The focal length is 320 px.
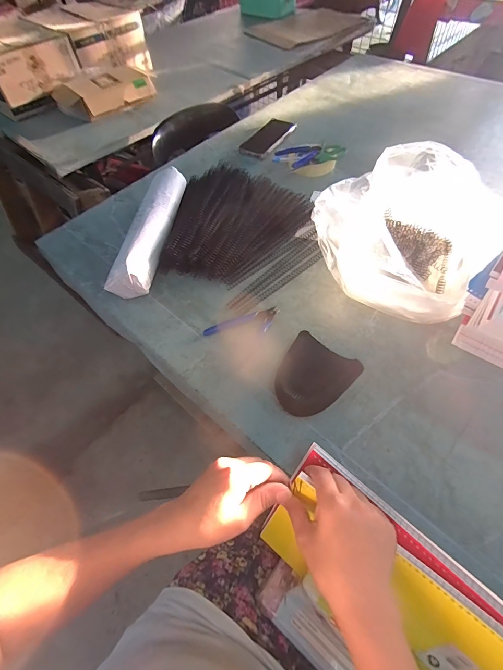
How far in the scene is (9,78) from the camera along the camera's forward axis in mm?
1259

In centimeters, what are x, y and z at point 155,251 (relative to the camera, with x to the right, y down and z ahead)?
(-16.9, -14.6, 55.8)

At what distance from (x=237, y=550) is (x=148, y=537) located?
0.750ft

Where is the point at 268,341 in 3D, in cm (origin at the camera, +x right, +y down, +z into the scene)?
(2.6, 1.0, 47.9)

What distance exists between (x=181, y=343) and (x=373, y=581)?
372 millimetres

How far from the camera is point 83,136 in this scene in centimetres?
113.3

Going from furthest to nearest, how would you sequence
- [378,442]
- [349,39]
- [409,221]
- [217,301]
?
[349,39] > [409,221] > [217,301] > [378,442]

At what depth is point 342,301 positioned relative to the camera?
0.526 m

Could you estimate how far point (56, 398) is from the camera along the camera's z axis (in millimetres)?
1477

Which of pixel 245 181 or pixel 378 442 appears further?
pixel 245 181

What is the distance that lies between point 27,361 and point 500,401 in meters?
1.866

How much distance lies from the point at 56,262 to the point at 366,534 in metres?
0.709

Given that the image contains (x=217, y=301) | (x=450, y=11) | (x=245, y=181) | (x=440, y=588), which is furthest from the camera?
(x=450, y=11)

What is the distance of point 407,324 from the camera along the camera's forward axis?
0.490 metres

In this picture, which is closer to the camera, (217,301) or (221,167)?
(217,301)

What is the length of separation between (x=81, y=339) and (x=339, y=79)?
1586 mm

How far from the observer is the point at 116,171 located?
1345mm

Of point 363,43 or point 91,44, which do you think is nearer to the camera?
point 91,44

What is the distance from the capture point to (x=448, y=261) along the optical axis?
1.794ft

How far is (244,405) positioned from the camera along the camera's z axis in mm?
431

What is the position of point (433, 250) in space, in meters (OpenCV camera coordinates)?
(0.321, -0.149, 0.559)

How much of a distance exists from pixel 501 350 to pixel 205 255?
47.3 cm

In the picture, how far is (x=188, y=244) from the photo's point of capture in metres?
0.569
